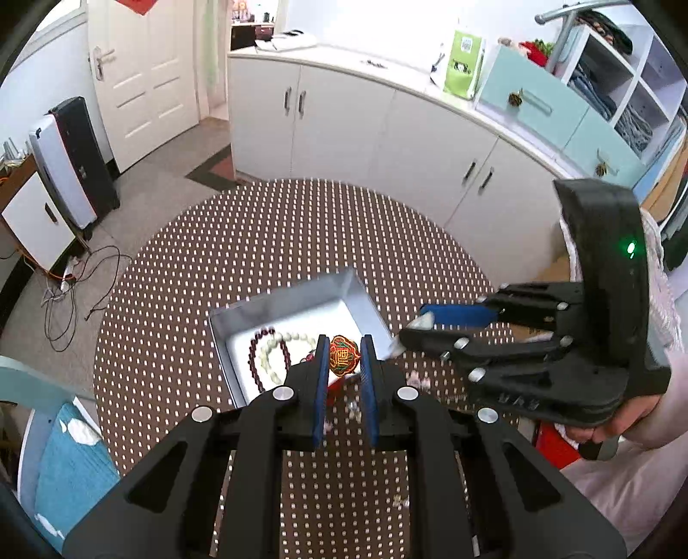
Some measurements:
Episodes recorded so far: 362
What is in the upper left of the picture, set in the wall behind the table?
It is a white panelled door with a metal handle.

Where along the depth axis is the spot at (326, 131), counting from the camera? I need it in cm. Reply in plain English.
94.4 centimeters, roughly.

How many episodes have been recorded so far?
362 episodes

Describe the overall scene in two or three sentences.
A gripper reaches over a table with a brown, white-dotted covering, holding a small red and gold ornament above an open tray of beaded jewellery. A second black gripper, held by a person's hand, comes in from the right. Behind the table are white cabinets, a white door and shelves of folded clothes.

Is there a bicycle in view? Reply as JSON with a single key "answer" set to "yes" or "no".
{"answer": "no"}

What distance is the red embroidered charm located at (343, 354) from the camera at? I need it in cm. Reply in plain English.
Approximately 12.3 centimeters.

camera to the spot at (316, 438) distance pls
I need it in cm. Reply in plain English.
It's about 6.7 centimeters away.

